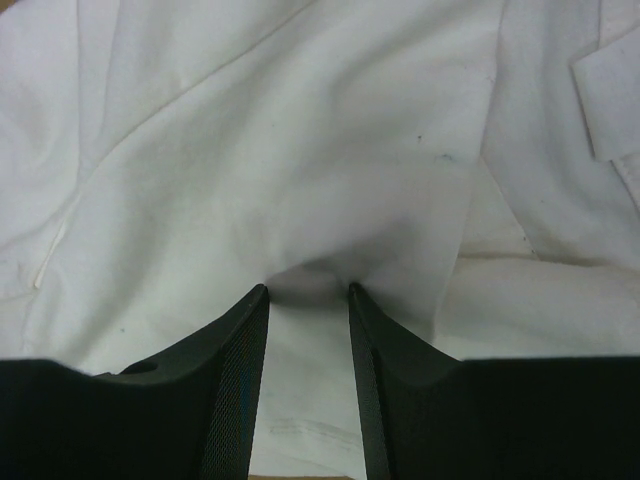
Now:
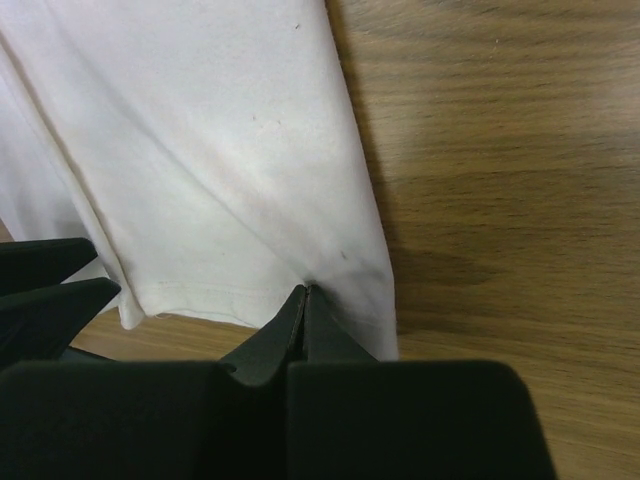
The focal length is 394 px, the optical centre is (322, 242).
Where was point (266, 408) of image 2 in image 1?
on the gripper
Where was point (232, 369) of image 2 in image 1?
on the gripper
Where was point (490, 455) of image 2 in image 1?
on the gripper
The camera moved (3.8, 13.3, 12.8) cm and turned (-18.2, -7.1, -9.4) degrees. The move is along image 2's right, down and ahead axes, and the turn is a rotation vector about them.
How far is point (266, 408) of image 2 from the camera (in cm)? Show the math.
In image 1: it moves with the camera, so can't triangulate
Depth ≈ 4.8 cm
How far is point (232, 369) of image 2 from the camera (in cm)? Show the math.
In image 1: it moves with the camera, so can't triangulate
Depth ≈ 7.4 cm
